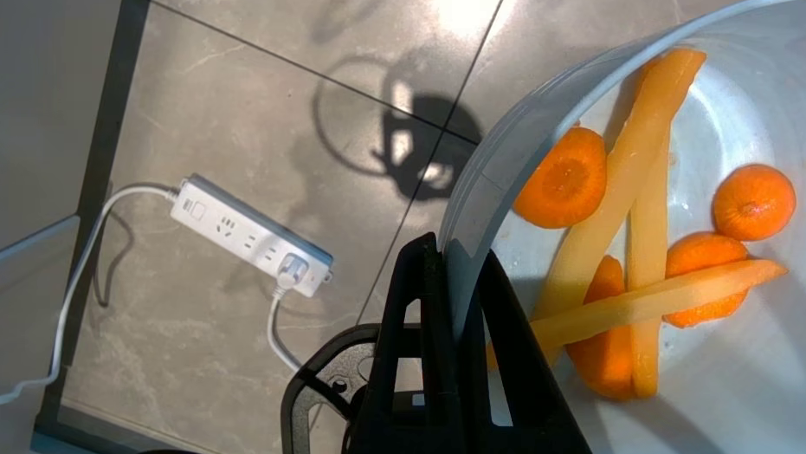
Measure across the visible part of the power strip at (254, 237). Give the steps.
True size ≈ 21.9 cm
Opposite edges: (178, 192), (328, 280)
Size in pixels = sqrt((328 - 178)^2 + (280 - 192)^2) = 174 px
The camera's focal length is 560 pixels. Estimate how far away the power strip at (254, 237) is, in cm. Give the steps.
Distance = focal length * true size / size in pixels = 560 * 21.9 / 174 = 70.5 cm
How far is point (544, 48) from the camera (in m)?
0.651
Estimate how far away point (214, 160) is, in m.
0.718
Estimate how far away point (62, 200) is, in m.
0.606
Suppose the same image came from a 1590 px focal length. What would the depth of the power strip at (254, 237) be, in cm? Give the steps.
Distance = focal length * true size / size in pixels = 1590 * 21.9 / 174 = 200.1 cm
